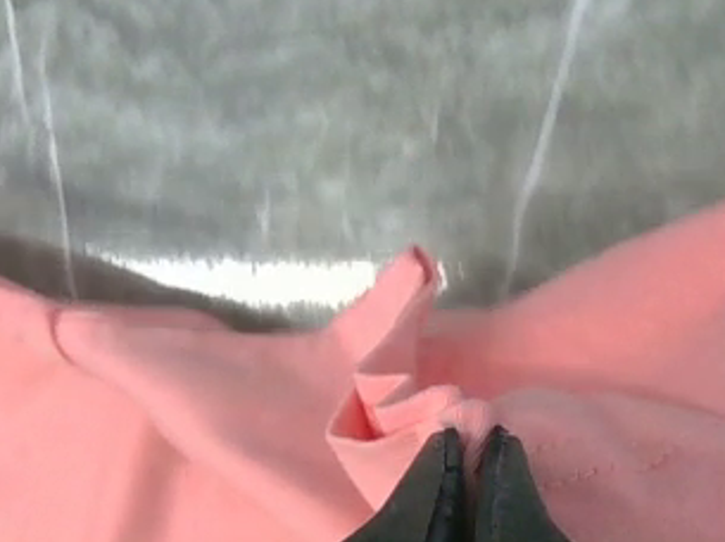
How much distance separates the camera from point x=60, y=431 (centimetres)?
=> 30.2 cm
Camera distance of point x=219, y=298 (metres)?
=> 0.290 m
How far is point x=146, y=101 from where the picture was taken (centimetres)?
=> 29.8 cm
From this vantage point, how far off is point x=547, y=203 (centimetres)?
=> 26.4 cm
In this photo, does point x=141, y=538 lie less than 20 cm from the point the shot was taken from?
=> no
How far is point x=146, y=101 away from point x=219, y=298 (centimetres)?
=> 6.4 cm
